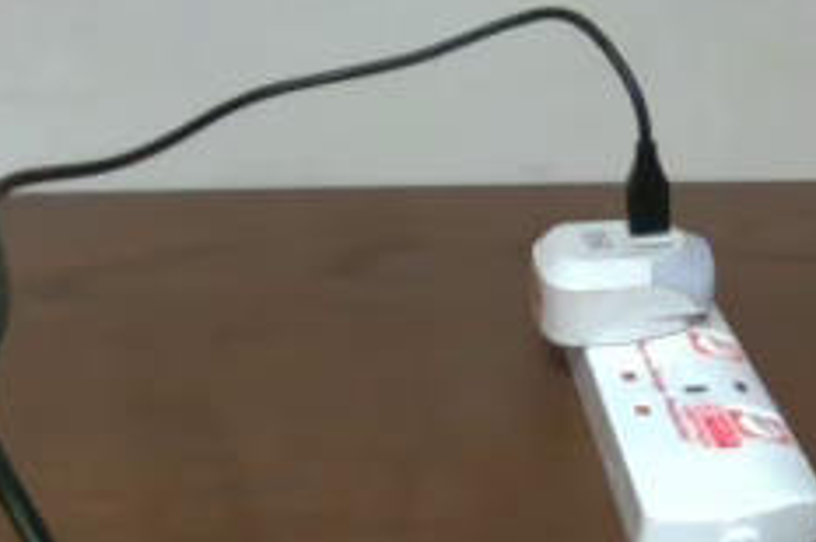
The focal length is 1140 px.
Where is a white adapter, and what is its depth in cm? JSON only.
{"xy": [712, 480], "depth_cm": 35.3}
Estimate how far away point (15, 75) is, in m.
0.563
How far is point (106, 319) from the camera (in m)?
0.483
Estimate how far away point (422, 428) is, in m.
0.418
